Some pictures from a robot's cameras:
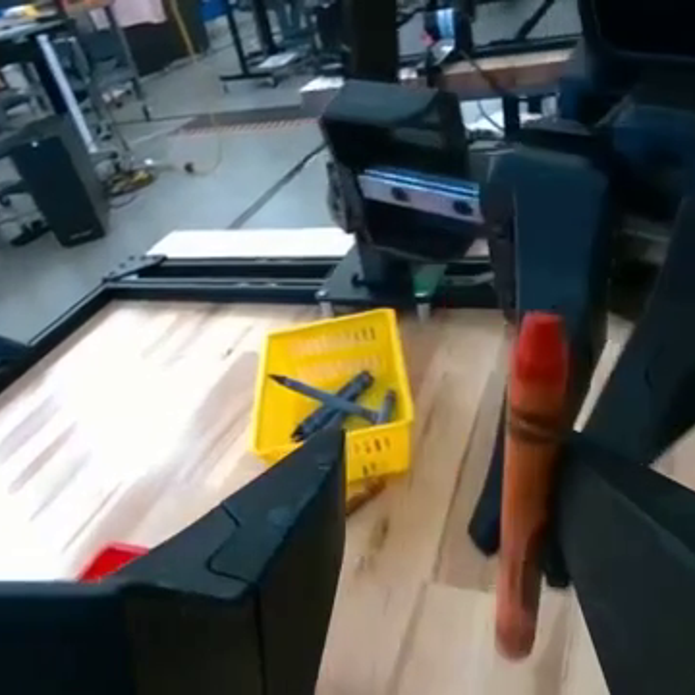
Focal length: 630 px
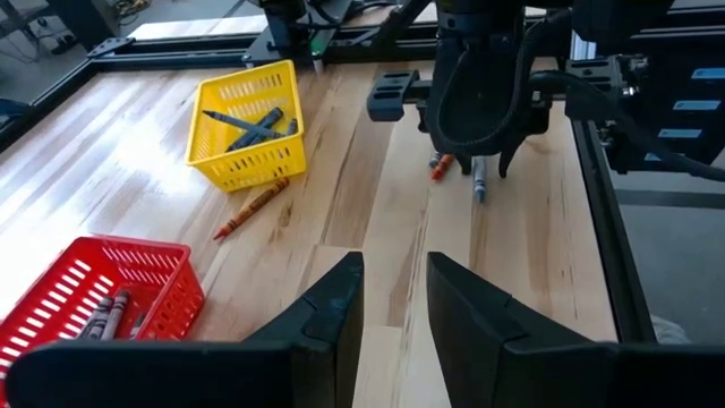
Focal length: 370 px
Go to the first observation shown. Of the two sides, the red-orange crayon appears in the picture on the right.
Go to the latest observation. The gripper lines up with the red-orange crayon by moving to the left.
